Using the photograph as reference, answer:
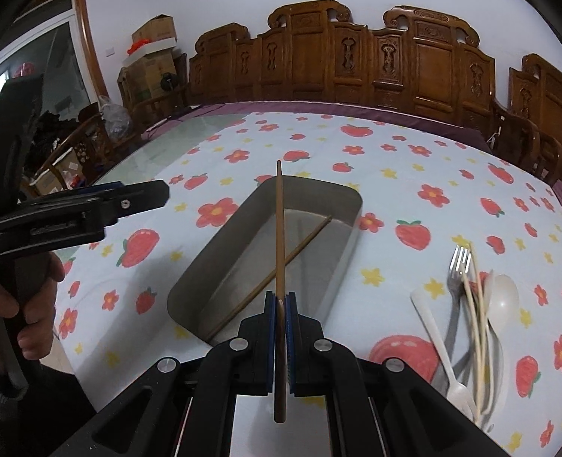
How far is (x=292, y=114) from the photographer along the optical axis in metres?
0.650

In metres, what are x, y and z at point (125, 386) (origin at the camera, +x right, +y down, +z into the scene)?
(-0.165, 0.163, 0.157)

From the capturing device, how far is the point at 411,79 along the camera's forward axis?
852mm

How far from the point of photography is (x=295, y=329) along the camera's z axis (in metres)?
0.088

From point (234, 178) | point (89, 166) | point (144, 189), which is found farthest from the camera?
point (89, 166)

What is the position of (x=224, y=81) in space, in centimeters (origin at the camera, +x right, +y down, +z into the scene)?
(-41.1, -108.5, 141.2)

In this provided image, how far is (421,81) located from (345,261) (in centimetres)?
117.4

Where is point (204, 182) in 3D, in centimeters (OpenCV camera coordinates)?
(-14.3, -8.8, 41.3)

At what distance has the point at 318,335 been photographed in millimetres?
85

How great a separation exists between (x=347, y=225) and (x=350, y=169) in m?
0.146

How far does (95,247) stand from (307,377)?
451mm

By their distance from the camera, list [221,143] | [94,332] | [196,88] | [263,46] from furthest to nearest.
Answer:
[196,88], [263,46], [221,143], [94,332]

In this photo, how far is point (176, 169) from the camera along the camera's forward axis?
48.7 centimetres

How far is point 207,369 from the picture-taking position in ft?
0.203

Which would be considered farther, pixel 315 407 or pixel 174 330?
pixel 174 330

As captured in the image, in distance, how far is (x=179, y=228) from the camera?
0.325 m

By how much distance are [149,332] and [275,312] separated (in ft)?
0.624

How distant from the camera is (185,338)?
20.0 centimetres

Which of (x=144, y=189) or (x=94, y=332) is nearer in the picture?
(x=144, y=189)

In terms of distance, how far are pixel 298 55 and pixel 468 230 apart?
4.402 ft

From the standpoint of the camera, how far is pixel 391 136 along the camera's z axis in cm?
47.6

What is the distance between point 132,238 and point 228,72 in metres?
1.546

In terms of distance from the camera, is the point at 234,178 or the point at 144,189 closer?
the point at 144,189
